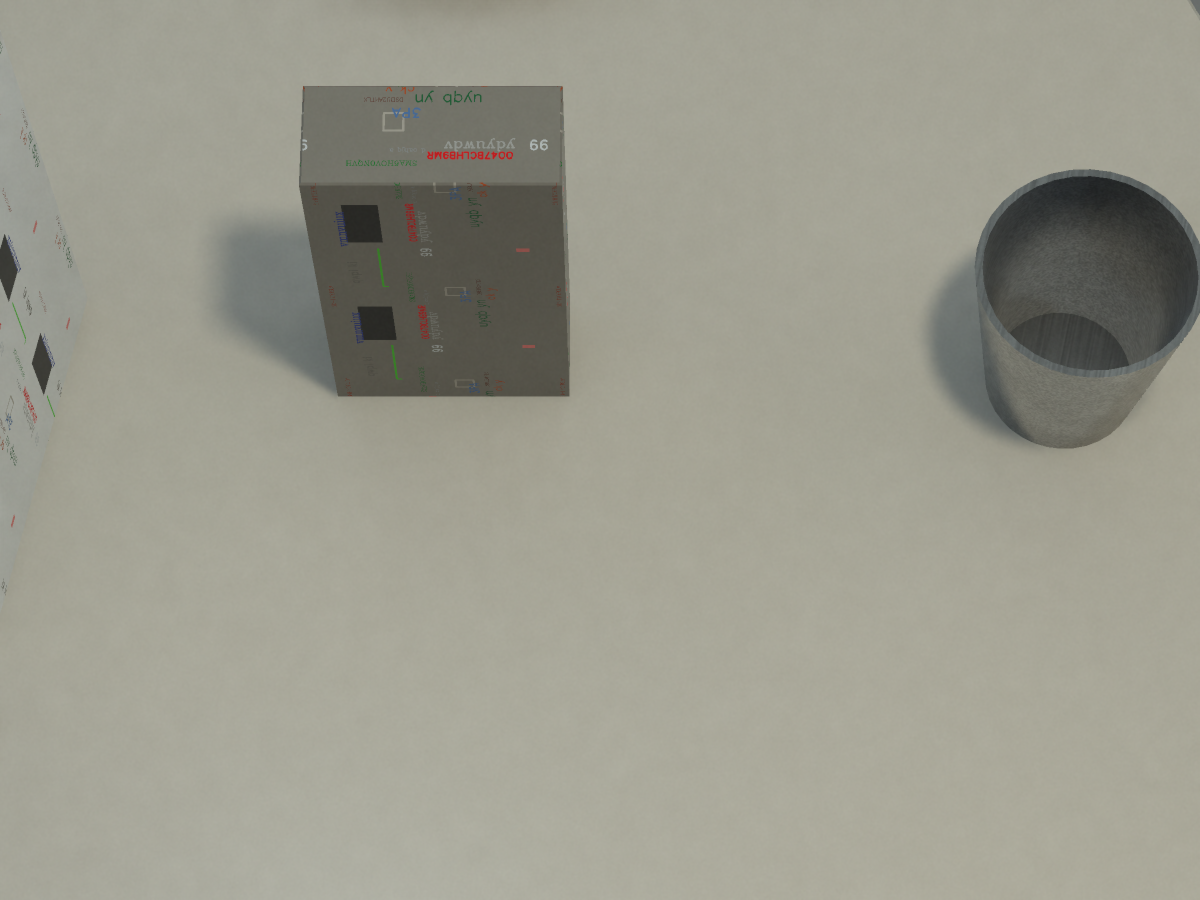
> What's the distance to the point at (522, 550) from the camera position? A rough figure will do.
142 centimeters
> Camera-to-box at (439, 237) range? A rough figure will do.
131 centimeters
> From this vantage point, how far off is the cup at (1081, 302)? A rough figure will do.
144 centimeters
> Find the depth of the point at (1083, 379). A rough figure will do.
134 centimeters
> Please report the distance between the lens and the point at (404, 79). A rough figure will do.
150 centimeters
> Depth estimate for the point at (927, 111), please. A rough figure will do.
149 centimeters
